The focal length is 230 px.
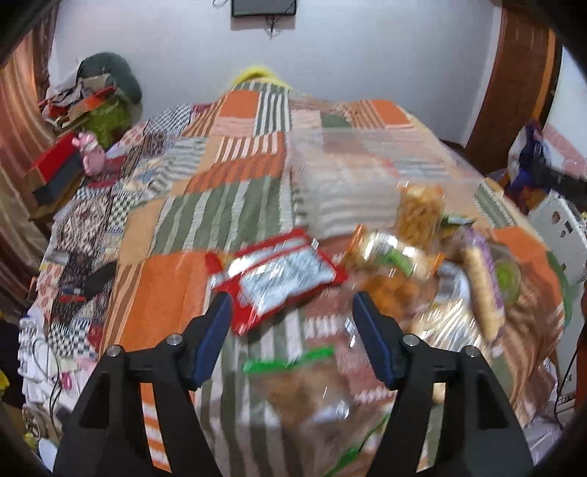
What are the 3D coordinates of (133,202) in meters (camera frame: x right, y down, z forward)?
(-0.427, -0.093, 0.484)

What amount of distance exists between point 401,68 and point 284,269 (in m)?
1.900

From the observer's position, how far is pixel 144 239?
0.936 feet

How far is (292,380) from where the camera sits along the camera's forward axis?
0.521 ft

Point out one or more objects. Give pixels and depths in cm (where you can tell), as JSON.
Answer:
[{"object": "red packet", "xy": [275, 275], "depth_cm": 19.6}, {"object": "pink toy", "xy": [90, 150]}, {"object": "clear plastic bin", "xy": [367, 183]}, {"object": "patchwork bedspread", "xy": [165, 275], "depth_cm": 23.4}]

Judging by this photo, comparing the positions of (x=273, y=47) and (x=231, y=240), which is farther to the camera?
(x=273, y=47)

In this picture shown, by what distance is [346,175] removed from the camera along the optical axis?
13.90 inches

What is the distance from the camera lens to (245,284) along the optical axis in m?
0.190

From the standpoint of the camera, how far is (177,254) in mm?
253

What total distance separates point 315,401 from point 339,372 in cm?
3.3

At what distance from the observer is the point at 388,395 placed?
141mm

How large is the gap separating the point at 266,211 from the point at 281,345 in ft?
0.565

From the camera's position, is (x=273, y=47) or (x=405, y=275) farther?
(x=273, y=47)

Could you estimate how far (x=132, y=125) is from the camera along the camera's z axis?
126.4 centimetres

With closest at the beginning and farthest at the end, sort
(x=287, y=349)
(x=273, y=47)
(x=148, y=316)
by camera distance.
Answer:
(x=287, y=349) → (x=148, y=316) → (x=273, y=47)

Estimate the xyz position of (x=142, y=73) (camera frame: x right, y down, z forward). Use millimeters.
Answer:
(-1059, -1143, 983)

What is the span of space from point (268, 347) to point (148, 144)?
3.197ft

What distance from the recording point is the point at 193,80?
3.812 ft
